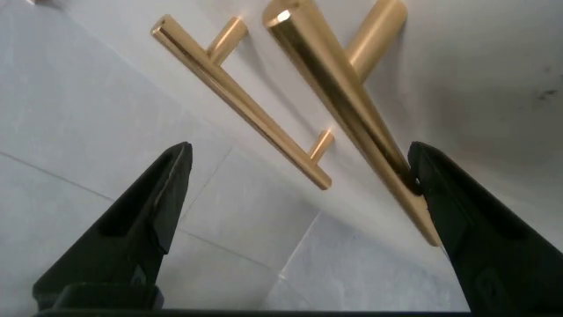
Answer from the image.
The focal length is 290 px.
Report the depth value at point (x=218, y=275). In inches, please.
Depth: 27.4 inches.

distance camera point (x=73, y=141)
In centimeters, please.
About 42.8 centimeters from the camera.

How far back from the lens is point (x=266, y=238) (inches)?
I'd say 29.2 inches.

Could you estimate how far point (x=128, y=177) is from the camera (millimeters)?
499 millimeters, roughly.

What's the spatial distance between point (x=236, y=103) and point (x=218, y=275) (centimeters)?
Somewhere around 64.2 centimeters.

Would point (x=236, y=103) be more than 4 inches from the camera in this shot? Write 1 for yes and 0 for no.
1

